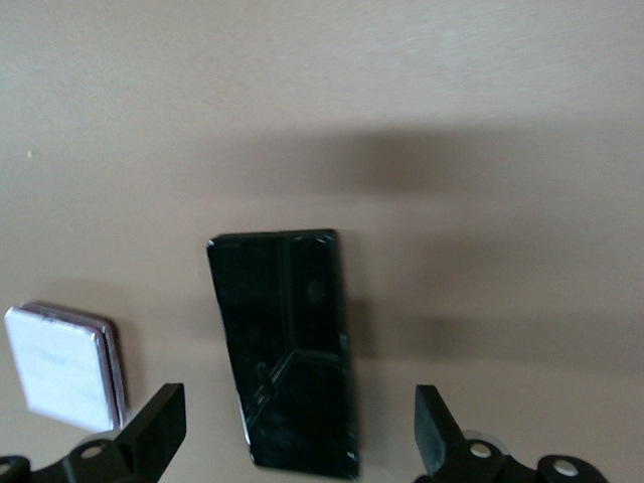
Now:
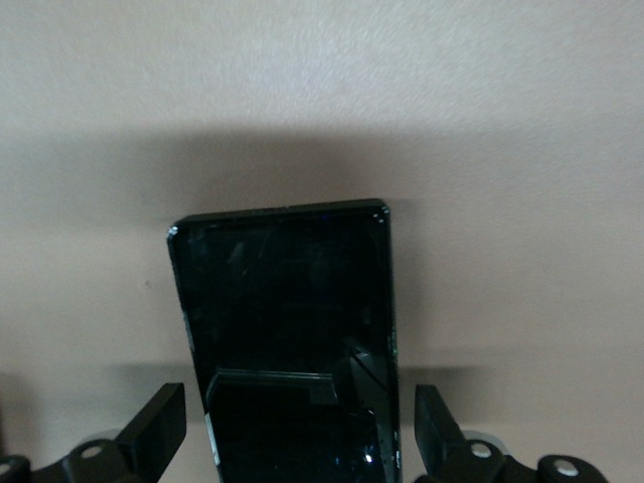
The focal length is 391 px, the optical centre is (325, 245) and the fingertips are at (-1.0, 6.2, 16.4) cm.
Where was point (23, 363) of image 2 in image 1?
[130, 312]
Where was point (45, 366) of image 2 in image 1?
[143, 314]
